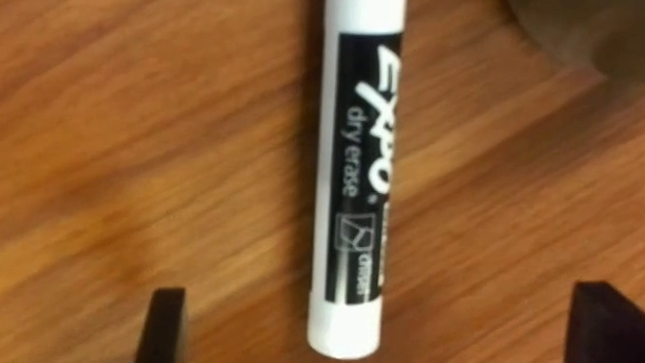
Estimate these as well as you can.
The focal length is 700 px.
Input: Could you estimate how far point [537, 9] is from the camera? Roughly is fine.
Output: 17 centimetres
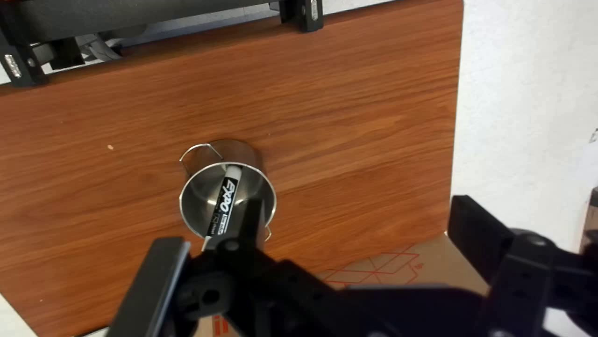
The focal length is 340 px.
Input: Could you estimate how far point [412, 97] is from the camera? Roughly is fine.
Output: 40 centimetres
